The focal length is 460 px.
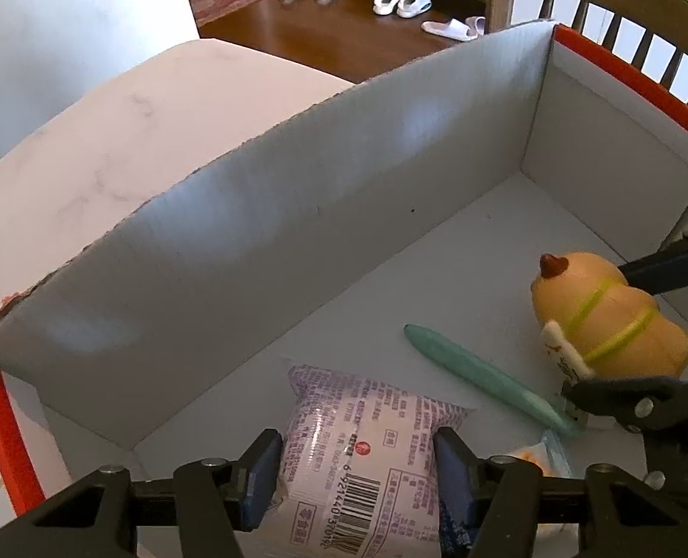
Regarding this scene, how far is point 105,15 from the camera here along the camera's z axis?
2.724ft

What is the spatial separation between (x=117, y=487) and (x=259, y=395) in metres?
0.126

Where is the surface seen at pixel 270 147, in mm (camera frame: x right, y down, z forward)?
(-24, -43, 145)

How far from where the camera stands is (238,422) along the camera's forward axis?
0.199 meters

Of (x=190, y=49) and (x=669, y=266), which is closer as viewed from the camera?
(x=669, y=266)

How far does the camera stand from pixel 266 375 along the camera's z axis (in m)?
0.211

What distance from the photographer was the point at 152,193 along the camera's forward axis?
0.949 feet

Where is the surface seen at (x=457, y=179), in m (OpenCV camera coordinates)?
(0.058, -0.052, 0.232)

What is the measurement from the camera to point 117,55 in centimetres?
92.1

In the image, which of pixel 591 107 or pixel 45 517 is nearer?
pixel 45 517

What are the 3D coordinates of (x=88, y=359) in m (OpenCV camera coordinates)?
(-0.090, 0.026, 0.145)

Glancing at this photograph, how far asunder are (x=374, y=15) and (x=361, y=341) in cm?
210.0

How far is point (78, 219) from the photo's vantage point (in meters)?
0.284

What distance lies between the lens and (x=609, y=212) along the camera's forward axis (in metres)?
0.225

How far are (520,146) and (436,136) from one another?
83 millimetres

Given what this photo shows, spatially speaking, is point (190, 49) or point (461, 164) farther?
point (190, 49)

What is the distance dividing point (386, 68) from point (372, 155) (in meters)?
1.633

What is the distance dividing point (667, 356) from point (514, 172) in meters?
0.157

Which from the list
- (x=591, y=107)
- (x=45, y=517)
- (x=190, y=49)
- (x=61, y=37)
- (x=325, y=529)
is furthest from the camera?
(x=61, y=37)

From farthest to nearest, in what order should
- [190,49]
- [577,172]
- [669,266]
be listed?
1. [190,49]
2. [577,172]
3. [669,266]

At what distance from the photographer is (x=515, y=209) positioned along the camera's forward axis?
0.834 ft

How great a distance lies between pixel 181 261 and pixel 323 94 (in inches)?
9.05

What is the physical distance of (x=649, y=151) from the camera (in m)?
0.180
